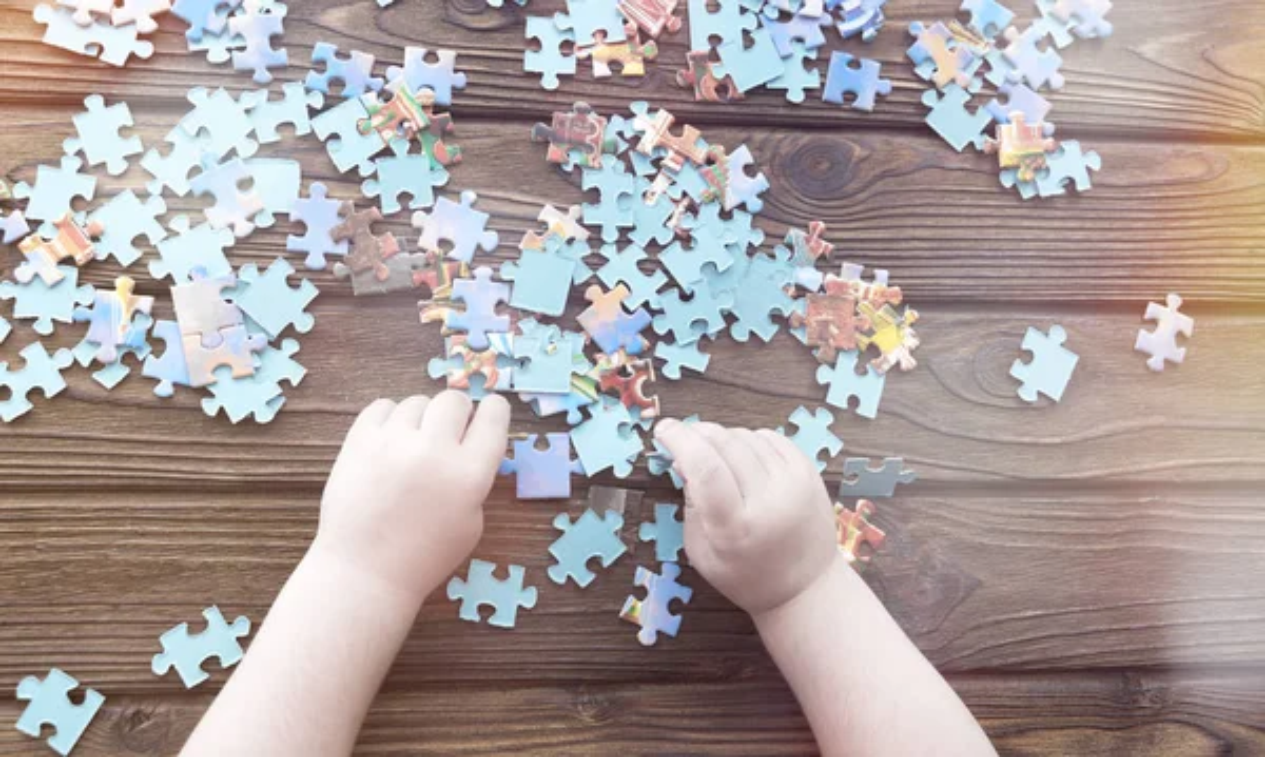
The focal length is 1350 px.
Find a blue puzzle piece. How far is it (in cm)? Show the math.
Location: (256, 386)
Edge pixels: (207, 414), (298, 351)
Apparent size = sqrt((298 - 207)**2 + (414 - 351)**2) = 111 px
Physical size ~ 3.2 cm
Depth = focal length * physical size / apparent size = 1350 * 3.2 / 111 = 38.9 cm
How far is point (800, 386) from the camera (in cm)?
41.0
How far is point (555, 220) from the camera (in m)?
0.41
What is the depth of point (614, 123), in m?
0.41
